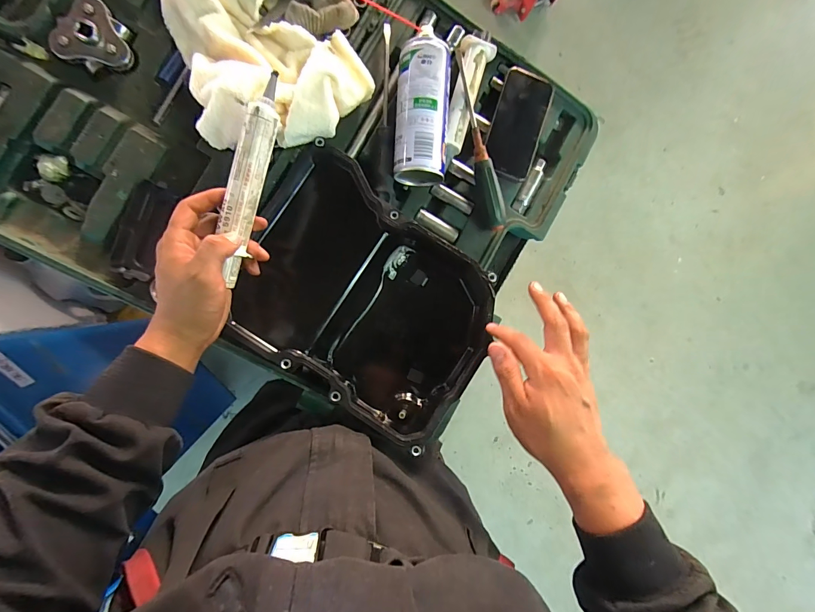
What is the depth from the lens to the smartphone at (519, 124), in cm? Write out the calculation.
Edge pixels: (531, 72), (501, 176)
Physical size across the line of sight: about 14.9 cm
Size in pixels = sqrt((531 - 501)^2 + (176 - 72)^2) = 108 px
Focal length: about 370 px
Distance from the camera = focal length * physical size / size in pixels = 370 * 14.9 / 108 = 51.0 cm
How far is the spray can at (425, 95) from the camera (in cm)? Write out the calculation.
Edge pixels: (427, 25), (417, 186)
Physical size across the line of sight: about 20.5 cm
Size in pixels = sqrt((427 - 417)^2 + (186 - 25)^2) = 161 px
Distance from the camera = focal length * physical size / size in pixels = 370 * 20.5 / 161 = 47.1 cm
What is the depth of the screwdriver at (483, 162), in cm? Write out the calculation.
Edge pixels: (460, 51), (490, 230)
Physical size across the line of sight: about 24.1 cm
Size in pixels = sqrt((490 - 460)^2 + (230 - 51)^2) = 181 px
Distance from the camera = focal length * physical size / size in pixels = 370 * 24.1 / 181 = 49.3 cm
